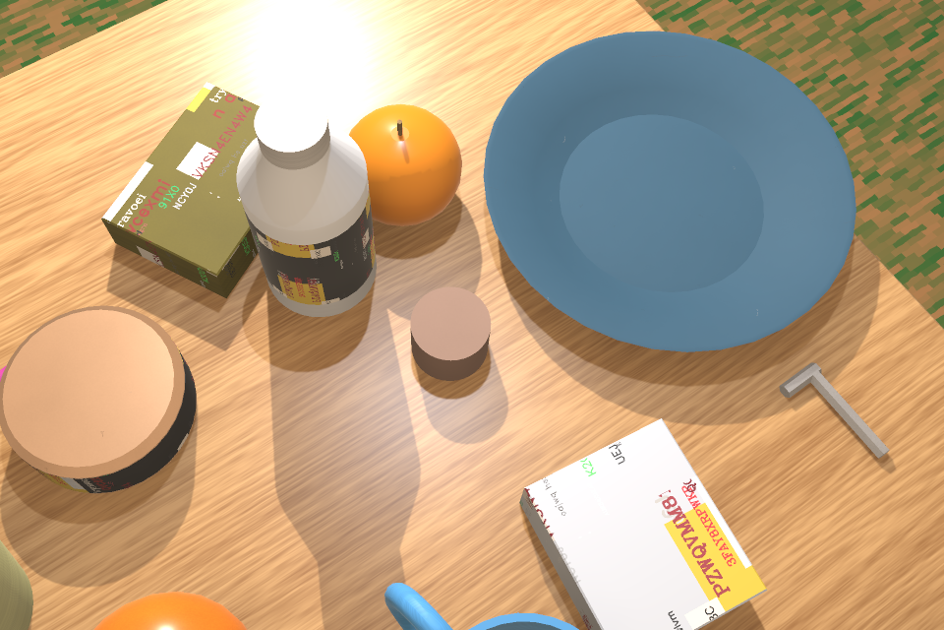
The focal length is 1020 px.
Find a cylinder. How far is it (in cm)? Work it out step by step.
Position in the image: (449, 333)
Edge pixels: (450, 286), (450, 380)
Size in pixels = 380 − 286 = 94 px
Physical size ≈ 4.6 cm
Distance from the camera = focal length × physical size / size in pixels = 1020 × 4.6 / 94 = 49.9 cm
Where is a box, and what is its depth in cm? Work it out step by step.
Position in the image: (640, 537)
Edge pixels: (564, 584), (713, 502)
Size in pixels = √((713 − 564)² + (584 − 502)²) = 170 px
Physical size ≈ 7.7 cm
Distance from the camera = focal length × physical size / size in pixels = 1020 × 7.7 / 170 = 46.2 cm
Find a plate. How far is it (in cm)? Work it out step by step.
Position in the image: (670, 191)
Edge pixels: (491, 131), (848, 251)
Size in pixels = √((848 − 491)² + (251 − 131)²) = 377 px
Physical size ≈ 19.6 cm
Distance from the camera = focal length × physical size / size in pixels = 1020 × 19.6 / 377 = 53.0 cm
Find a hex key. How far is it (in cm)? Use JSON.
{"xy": [836, 402], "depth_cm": 50.9}
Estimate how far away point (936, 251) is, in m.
1.30
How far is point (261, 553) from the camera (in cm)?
47.3
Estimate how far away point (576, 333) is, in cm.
52.6
